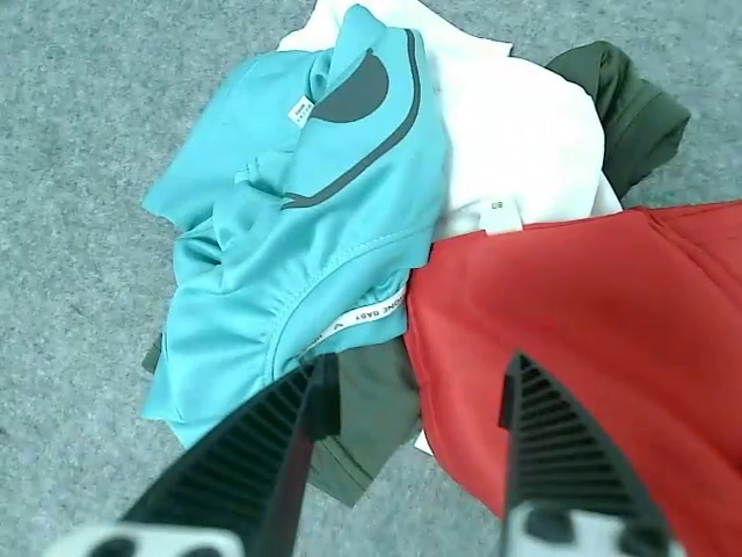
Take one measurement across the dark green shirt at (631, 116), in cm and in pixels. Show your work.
Real span ≈ 7.5 cm
Edges: (592, 43), (659, 167)
Apparent span = √((659 - 592)² + (167 - 43)²) = 141 px
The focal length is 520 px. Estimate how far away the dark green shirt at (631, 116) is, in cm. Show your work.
Distance = focal length · real span / apparent span = 520 · 7.5 / 141 = 27.7 cm
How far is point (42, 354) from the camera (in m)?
0.30
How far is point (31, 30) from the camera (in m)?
0.32
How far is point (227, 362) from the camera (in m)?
0.25
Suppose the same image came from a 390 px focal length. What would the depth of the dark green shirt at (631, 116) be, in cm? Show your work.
Distance = focal length · real span / apparent span = 390 · 7.5 / 141 = 20.7 cm
